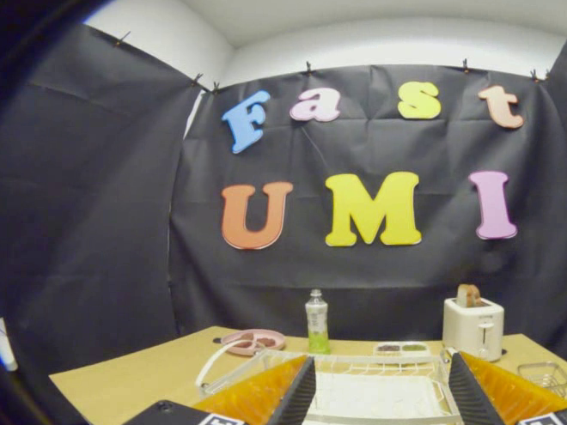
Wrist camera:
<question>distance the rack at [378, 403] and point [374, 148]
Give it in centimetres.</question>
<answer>100.8 cm.</answer>
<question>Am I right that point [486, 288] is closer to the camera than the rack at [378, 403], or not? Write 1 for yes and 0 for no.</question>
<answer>0</answer>
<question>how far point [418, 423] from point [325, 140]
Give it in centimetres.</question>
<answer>112.6 cm.</answer>
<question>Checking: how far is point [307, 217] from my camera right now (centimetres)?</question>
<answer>106.9 cm.</answer>
